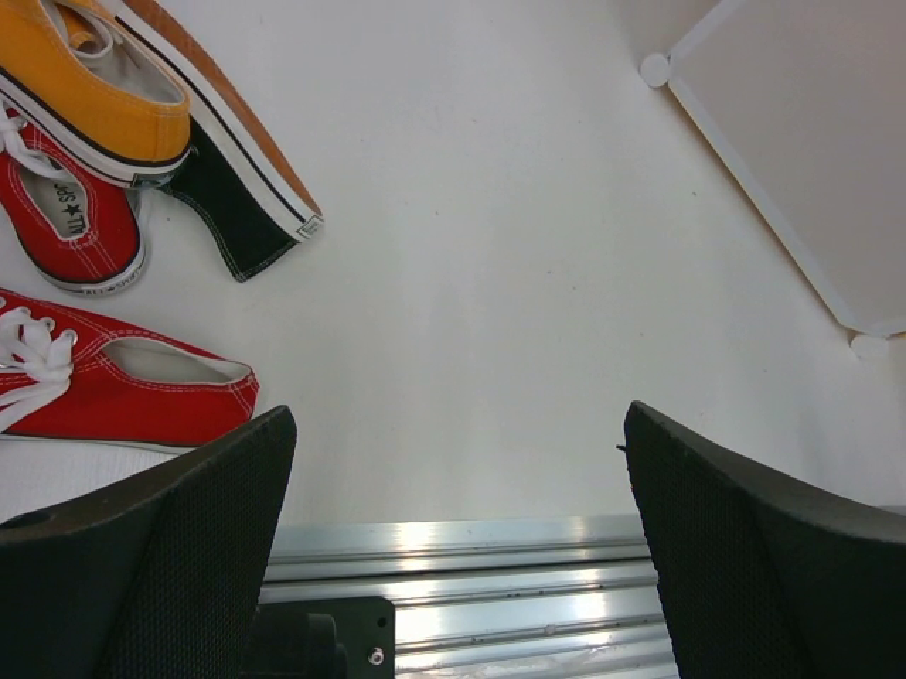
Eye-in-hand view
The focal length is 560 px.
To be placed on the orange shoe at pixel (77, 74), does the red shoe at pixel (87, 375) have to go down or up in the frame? up
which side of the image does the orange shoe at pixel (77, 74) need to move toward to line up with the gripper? right
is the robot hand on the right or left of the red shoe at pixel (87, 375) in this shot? right
